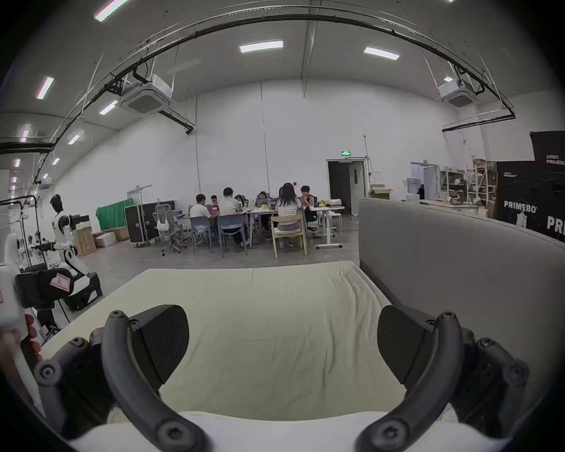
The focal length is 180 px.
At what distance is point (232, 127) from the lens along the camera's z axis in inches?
221.67

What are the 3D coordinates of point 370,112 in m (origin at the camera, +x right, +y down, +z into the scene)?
(3.462, -4.435, 5.413)

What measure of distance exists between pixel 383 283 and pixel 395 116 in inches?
306.71

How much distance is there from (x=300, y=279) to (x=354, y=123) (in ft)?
21.598

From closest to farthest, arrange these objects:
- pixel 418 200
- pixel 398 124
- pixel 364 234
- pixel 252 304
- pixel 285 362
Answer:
pixel 285 362 → pixel 252 304 → pixel 364 234 → pixel 418 200 → pixel 398 124

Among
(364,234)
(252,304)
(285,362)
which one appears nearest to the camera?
(285,362)

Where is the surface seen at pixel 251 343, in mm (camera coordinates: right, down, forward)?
(-130, 493, 626)

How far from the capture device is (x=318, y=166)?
5.897 m

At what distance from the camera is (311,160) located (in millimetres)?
5859

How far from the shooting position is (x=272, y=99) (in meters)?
5.414

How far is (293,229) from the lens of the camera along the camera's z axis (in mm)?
3028

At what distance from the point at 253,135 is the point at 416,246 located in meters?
6.300

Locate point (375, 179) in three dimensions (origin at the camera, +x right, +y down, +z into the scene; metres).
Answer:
(3.542, -1.774, 5.947)

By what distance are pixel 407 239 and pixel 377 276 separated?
410 mm

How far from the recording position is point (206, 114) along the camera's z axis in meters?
5.512

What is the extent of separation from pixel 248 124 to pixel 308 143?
88.85 inches

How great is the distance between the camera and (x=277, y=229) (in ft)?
10.219

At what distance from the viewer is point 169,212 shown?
11.022ft

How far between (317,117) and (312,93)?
1036 millimetres

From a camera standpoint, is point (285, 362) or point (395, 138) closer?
point (285, 362)

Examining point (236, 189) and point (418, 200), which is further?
point (236, 189)

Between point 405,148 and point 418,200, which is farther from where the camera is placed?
point 405,148

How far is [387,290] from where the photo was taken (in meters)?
0.821
